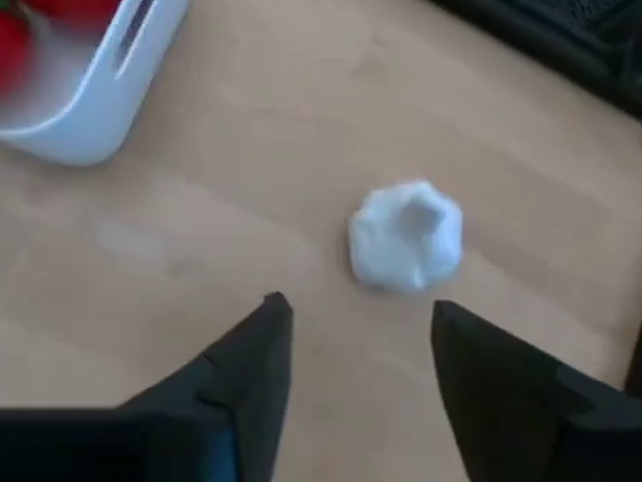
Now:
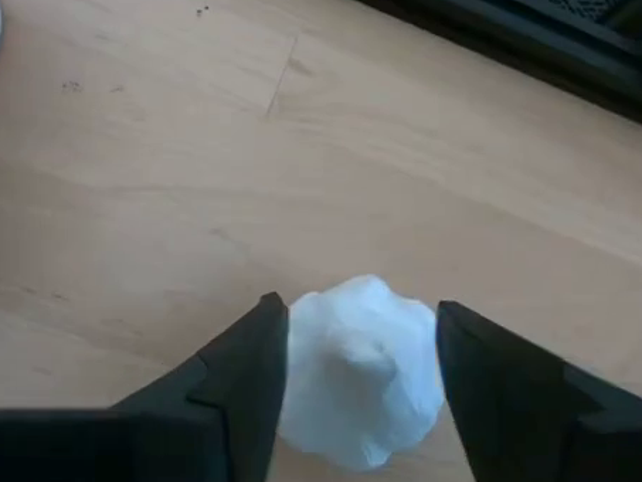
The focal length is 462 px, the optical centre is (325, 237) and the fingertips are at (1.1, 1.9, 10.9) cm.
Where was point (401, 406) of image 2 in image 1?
[439, 247]
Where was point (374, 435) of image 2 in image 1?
[421, 264]
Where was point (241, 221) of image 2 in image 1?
[335, 140]
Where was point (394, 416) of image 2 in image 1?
[434, 251]
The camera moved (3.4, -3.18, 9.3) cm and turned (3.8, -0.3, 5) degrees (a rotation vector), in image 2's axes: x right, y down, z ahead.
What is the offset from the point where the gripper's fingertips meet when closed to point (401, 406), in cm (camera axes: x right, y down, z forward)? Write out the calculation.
Same point in image 1: (439, 247)
Lens distortion: small
With the camera's turn undone = (439, 247) rotated by (-3.8, 0.3, -5) degrees = (444, 268)
Disparity in y = 268 − 406 = -138 px
Pixels from centre = 268 − 237 = 31 px
Depth = (focal length × move down − pixels from centre × move ahead) / disparity = (462 × (-3.18) − 31 × 9.3) / (-138) = (-1469.16 − 288.3) / (-138) = -1757.46 / (-138) = 12.7 cm
Right of the camera = (x − centre x) × depth / focal length = (401 − 325) × 12.7 / 462 = 2.1 cm
Down from the camera = (y − centre y) × depth / focal length = (406 − 237) × 12.7 / 462 = 4.6 cm
From the fingertips = (right, down, depth) − fingertips = (2.1, 4.6, 12.7) − (1.1, 1.9, 10.9) = (1.0, 2.7, 1.8) cm
Between the fingers? no
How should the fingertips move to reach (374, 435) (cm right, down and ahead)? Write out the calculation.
Same point in image 1: (421, 264)
Lens distortion: small
With the camera's turn undone = (421, 264) rotated by (-3.8, 0.3, -5) degrees = (427, 286)
Disparity in y = 286 − 435 = -149 px
Pixels from centre = 286 − 237 = 49 px
Depth = (focal length × move down − pixels from centre × move ahead) / disparity = (462 × (-3.18) − 49 × 9.3) / (-149) = (-1469.16 − 455.7) / (-149) = -1924.86 / (-149) = 12.9 cm
Right of the camera = (x − centre x) × depth / focal length = (374 − 325) × 12.9 / 462 = 1.4 cm
Down from the camera = (y − centre y) × depth / focal length = (435 − 237) × 12.9 / 462 = 5.5 cm
From the fingertips = (right, down, depth) − fingertips = (1.4, 5.5, 12.9) − (1.1, 1.9, 10.9) = (0.3, 3.6, 2.0) cm
Between the fingers? no
